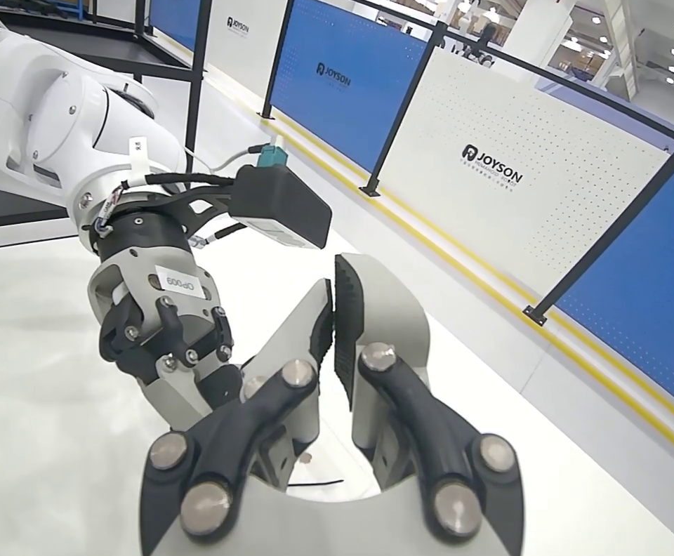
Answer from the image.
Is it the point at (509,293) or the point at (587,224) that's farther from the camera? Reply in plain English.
Of the two, the point at (509,293) and the point at (587,224), the farther is the point at (509,293).
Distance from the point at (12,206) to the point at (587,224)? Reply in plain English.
The estimated distance from the point at (12,206) to the point at (587,224) is 193 centimetres.
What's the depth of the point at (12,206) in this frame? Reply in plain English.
Along the camera's viewing axis, the point at (12,206) is 71 centimetres out.
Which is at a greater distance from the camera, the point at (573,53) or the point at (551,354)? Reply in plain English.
Of the two, the point at (573,53) and the point at (551,354), the farther is the point at (573,53).
